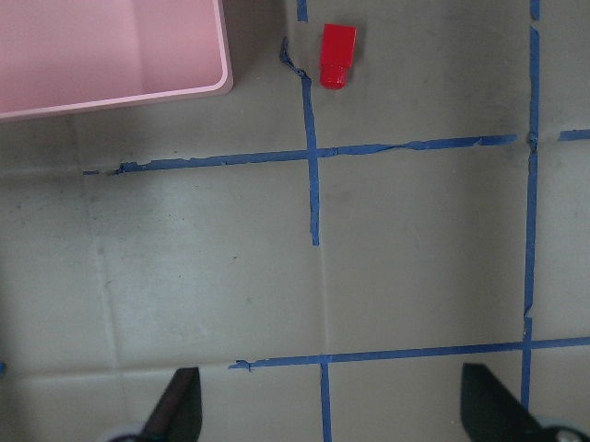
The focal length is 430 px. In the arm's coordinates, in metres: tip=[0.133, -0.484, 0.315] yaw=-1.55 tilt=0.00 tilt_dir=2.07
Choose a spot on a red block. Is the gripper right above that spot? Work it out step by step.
Red block: pixel (336, 54)
Going straight down, the gripper lands at: (309, 240)
Error right in the image ≈ 0.028 m
Error up in the image ≈ 0.188 m
Image right, in the arm's axes = (cos(yaw), sin(yaw)) = (cos(-1.55), sin(-1.55)) = (0.021, -1.000)
Image up, in the arm's axes = (-sin(yaw), cos(yaw)) = (1.000, 0.021)
Move = error right × image right + error up × image up = 0.028 × (0.021, -1.000) + 0.188 × (1.000, 0.021) = (0.189, -0.024) m
Goal = tip + move = (0.133, -0.484) + (0.189, -0.024) = (0.322, -0.508) m
Length of the move = √(0.189² + (-0.024)²) = 0.191 m
Lined up (within 0.02 m)? 0.191 ≥ 0.02, so no
